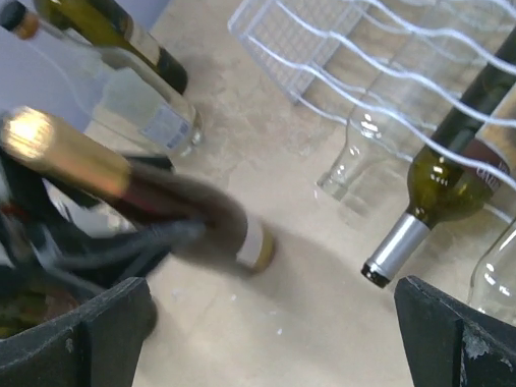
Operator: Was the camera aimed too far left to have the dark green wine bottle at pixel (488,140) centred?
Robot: yes
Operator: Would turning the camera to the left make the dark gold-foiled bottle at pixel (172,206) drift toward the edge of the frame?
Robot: no
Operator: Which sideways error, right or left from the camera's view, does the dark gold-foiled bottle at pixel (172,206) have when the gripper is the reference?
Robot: left
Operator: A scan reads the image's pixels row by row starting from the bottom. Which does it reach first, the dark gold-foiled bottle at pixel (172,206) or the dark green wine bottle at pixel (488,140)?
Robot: the dark gold-foiled bottle
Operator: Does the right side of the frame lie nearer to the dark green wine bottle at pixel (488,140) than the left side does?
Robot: yes
